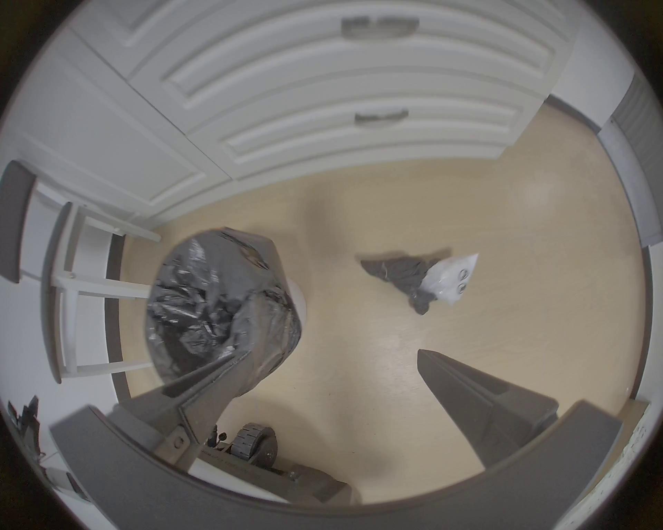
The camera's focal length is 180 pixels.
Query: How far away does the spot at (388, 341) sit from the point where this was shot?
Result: approx. 367 mm
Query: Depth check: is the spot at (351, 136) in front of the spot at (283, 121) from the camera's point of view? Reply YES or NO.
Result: NO
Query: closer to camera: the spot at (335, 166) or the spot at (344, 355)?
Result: the spot at (344, 355)
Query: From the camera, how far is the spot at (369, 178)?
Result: approx. 447 mm
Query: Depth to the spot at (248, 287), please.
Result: approx. 172 mm
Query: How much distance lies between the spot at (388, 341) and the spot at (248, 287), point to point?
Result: approx. 322 mm
